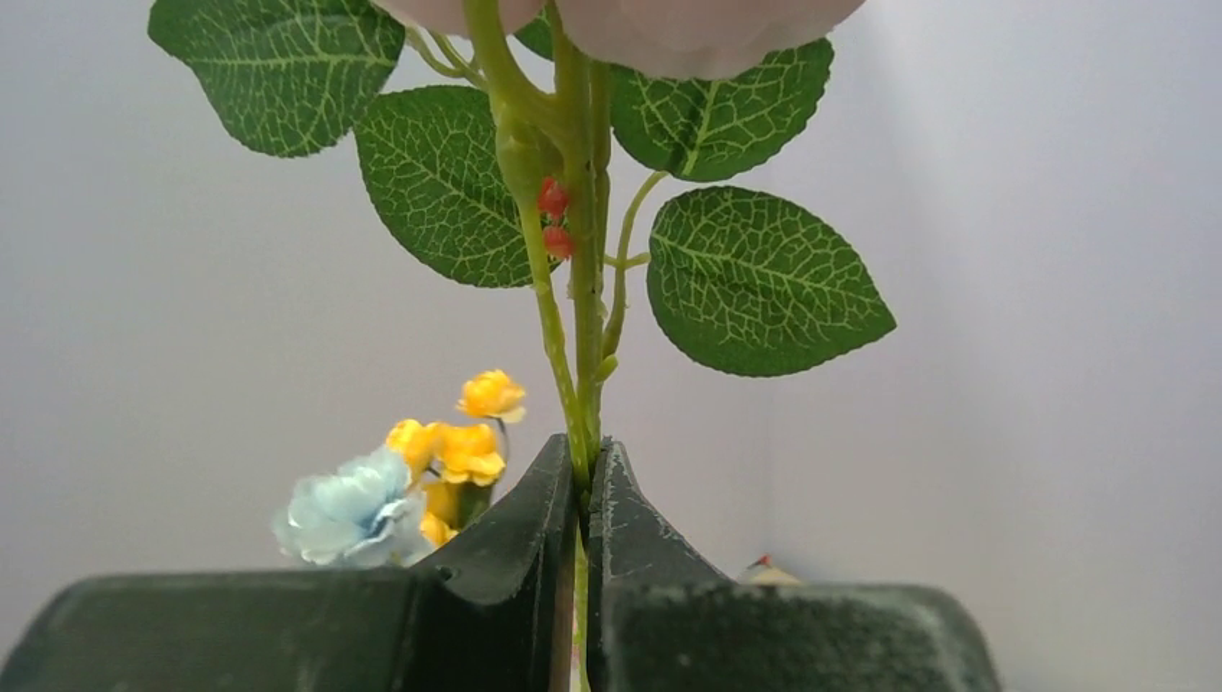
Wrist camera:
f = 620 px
Does the green leaf at [765, 302] stretch wider than 2 centimetres? (Y/N) Y
Does the yellow flower at [494, 395] have a width larger than 2 centimetres? (Y/N) Y
farther from camera: the yellow flower at [494, 395] or the pale-blue flower at [345, 525]? the yellow flower
between the green leaf at [765, 302] and the big pink rose at [680, 39] which is further from camera the green leaf
